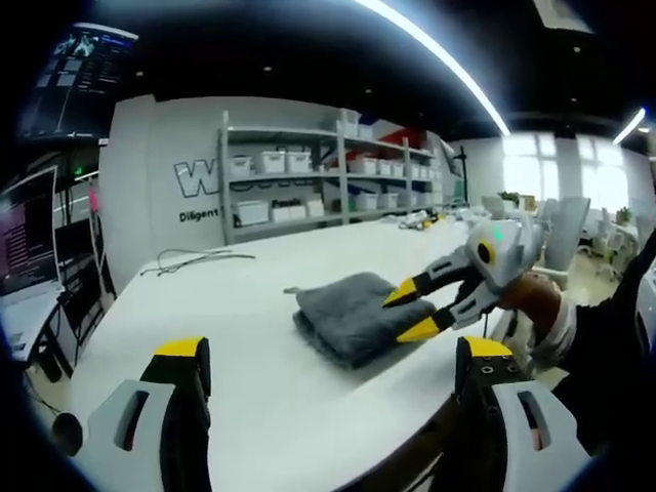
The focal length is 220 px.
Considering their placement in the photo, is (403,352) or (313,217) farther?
(313,217)

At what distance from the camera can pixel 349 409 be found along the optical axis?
7.46 inches

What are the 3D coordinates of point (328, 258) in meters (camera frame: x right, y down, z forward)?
(-0.012, 0.046, 0.779)

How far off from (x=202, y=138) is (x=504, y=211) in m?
4.21

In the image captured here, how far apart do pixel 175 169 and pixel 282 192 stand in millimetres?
1557

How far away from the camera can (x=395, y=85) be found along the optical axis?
2717 mm

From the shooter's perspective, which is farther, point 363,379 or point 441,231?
point 441,231

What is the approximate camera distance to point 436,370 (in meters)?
0.23

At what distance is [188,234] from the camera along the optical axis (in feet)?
7.57

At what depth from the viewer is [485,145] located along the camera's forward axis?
442.6 cm

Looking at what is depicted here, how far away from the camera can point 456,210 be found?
4.831 feet

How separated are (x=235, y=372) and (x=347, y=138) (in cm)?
311.3

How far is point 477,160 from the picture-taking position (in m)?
4.76

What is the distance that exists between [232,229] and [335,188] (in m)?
1.95

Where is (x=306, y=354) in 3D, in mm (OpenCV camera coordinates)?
(-37, 159, 291)

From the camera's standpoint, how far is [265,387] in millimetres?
222

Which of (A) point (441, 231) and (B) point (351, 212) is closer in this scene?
(A) point (441, 231)
